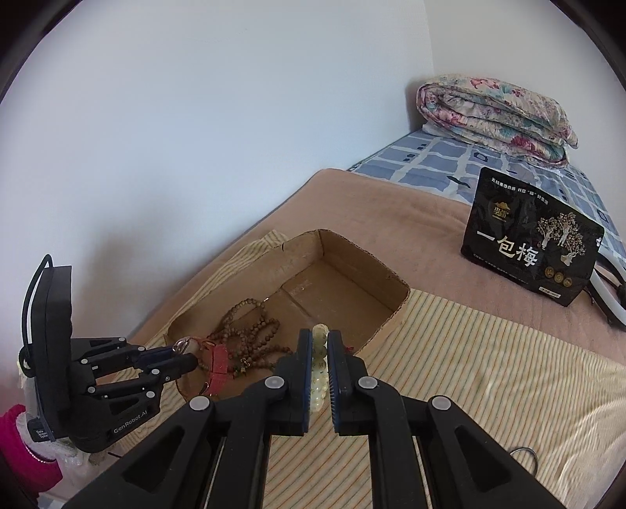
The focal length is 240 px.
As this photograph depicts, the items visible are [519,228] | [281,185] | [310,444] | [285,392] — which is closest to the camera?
[285,392]

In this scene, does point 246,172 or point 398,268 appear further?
point 246,172

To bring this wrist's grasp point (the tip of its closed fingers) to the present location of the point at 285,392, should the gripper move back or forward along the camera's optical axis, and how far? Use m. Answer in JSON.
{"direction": "back", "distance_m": 0.059}

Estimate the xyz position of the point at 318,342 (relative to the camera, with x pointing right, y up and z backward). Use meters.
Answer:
(0.002, -0.035, -0.120)

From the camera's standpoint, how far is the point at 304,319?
30.3cm

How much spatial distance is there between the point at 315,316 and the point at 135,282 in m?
0.32

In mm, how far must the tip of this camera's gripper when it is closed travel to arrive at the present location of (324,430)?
152

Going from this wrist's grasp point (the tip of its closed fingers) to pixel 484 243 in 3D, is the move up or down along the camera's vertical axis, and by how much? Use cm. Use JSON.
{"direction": "up", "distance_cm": 8.0}

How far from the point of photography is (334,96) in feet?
1.66

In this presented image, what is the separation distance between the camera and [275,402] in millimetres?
68

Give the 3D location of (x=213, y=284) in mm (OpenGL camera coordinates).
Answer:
(-172, -20, -380)

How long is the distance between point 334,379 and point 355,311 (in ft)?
0.74

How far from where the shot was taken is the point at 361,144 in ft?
2.22

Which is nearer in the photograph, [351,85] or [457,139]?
[351,85]

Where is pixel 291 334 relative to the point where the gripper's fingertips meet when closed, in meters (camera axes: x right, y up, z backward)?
(-0.031, -0.041, -0.163)

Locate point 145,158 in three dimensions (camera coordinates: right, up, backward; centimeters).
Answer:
(-26.0, 17.4, -27.0)

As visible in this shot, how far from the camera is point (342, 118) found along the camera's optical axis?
56.2 centimetres

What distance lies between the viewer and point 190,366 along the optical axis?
188mm

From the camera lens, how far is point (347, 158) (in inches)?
25.64

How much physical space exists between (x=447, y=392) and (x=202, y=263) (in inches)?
17.85

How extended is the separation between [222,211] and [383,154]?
576 millimetres

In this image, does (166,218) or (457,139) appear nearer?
(166,218)

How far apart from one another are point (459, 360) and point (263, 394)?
25.5 centimetres

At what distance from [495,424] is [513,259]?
0.23 m

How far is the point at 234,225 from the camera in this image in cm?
46.2

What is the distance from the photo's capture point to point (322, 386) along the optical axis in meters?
0.12

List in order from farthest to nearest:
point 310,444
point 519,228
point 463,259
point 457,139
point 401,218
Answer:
point 457,139 → point 401,218 → point 463,259 → point 519,228 → point 310,444
